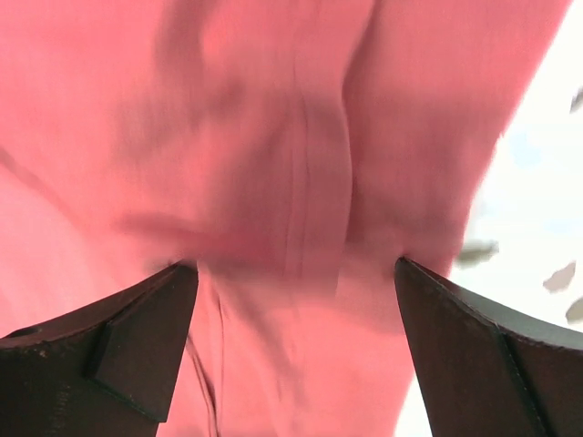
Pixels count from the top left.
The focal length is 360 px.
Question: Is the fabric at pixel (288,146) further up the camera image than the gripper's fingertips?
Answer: yes

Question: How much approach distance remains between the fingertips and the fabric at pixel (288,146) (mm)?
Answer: 16

